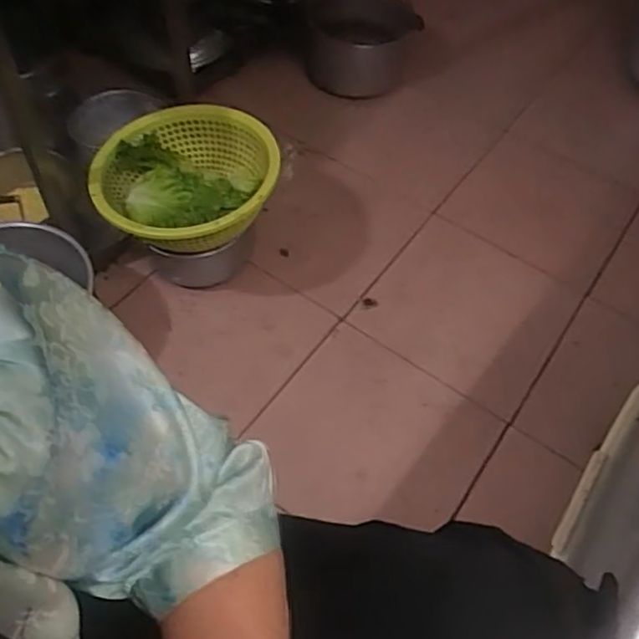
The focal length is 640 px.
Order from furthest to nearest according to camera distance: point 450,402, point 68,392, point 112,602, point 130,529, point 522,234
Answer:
point 522,234
point 450,402
point 112,602
point 130,529
point 68,392

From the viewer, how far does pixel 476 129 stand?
1.705 metres

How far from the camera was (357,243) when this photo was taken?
1428 millimetres

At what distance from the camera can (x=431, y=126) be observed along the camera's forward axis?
66.44 inches

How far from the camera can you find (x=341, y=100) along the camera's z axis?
1.695m

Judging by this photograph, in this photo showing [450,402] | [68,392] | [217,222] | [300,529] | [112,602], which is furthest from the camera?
[450,402]

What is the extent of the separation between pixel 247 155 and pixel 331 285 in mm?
327

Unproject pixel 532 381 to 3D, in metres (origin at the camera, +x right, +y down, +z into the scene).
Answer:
(0.429, 0.126, 1.284)

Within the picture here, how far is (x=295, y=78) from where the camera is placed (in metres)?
1.667

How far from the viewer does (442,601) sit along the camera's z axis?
1.220 feet

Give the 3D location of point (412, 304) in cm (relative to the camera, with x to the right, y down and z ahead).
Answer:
(20.0, -3.3, 137.0)

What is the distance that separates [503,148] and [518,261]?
0.389 m

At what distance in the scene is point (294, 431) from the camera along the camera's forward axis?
1.226 metres

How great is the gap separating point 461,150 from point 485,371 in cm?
65.6

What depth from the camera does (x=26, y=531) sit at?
0.718 feet

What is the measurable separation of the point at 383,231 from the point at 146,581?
1.306 m

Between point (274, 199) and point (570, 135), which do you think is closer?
point (274, 199)

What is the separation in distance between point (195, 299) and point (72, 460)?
1.102m

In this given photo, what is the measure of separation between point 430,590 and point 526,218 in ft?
4.251

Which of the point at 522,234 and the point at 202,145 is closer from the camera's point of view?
the point at 202,145

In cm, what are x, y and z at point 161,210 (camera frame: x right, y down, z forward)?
(-30.4, -21.1, 123.0)

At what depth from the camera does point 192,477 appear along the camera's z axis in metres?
0.288

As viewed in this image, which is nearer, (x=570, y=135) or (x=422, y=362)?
(x=422, y=362)
